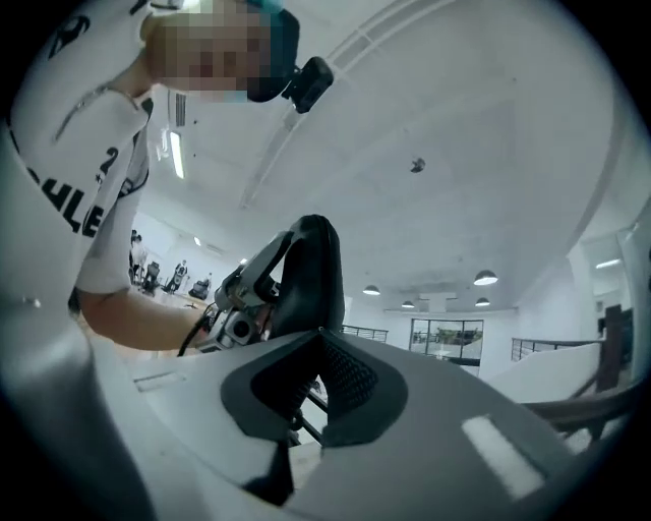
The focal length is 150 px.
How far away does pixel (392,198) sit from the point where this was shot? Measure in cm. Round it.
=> 277 cm
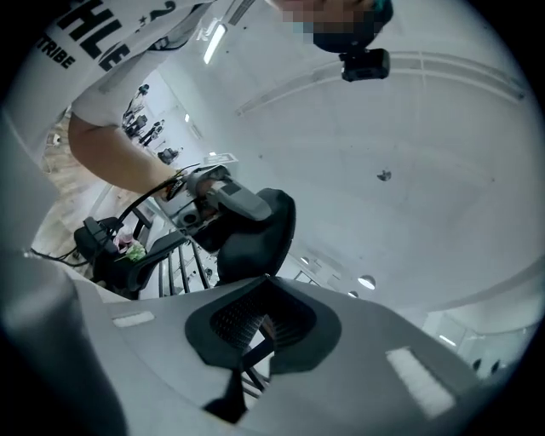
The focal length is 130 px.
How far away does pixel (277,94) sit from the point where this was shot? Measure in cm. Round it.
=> 212 cm
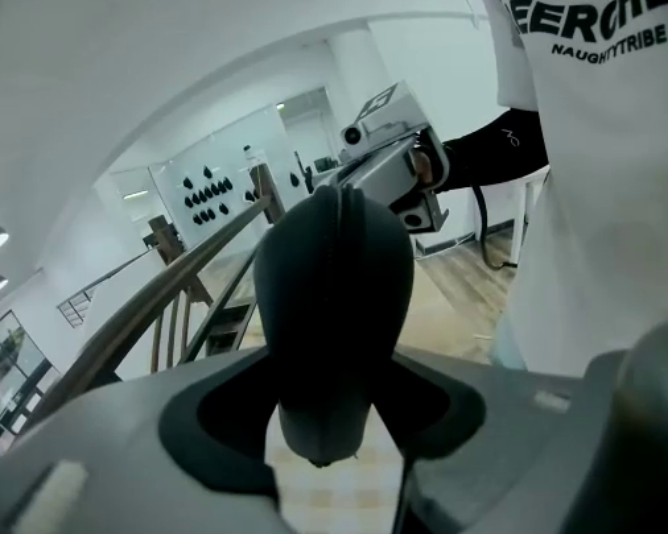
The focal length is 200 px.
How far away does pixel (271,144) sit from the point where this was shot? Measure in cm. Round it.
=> 290 cm
